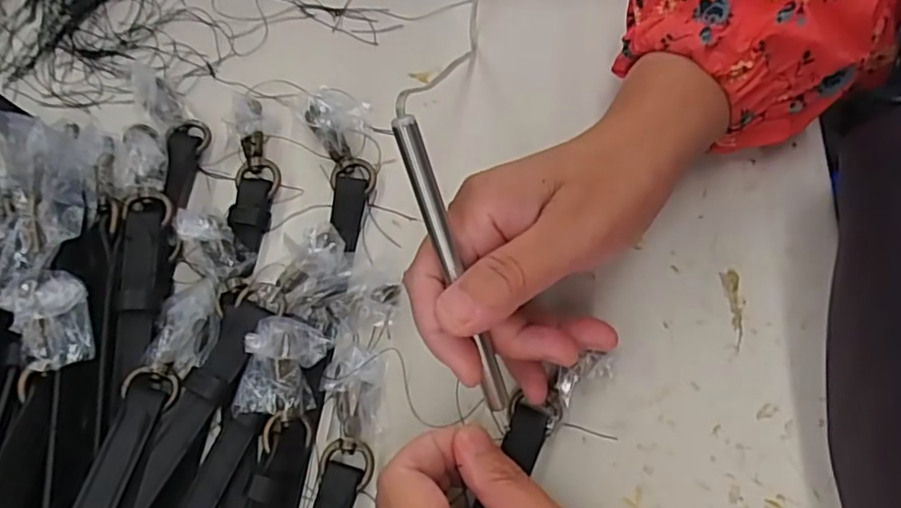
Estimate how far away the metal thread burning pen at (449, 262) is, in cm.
23.7
